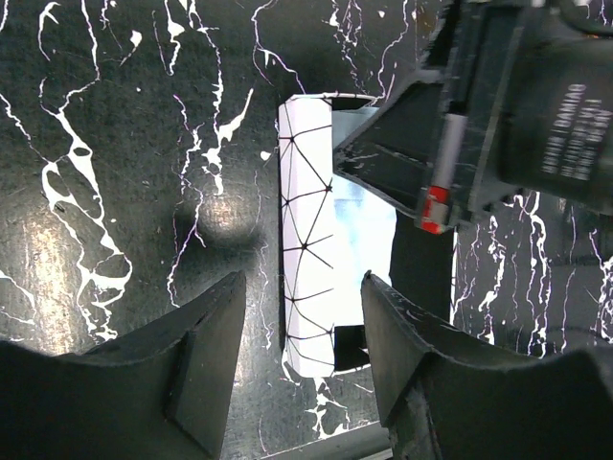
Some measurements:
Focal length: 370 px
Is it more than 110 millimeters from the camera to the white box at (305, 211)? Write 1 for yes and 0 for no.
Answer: 1
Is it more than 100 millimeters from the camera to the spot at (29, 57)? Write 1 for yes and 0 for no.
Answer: 1
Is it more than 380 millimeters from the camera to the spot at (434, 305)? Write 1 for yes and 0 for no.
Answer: 0
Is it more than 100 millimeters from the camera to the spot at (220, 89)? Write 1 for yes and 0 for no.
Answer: 1
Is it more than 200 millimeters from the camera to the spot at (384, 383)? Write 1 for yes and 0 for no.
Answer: 0
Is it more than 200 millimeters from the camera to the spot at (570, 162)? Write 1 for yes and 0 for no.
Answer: 0
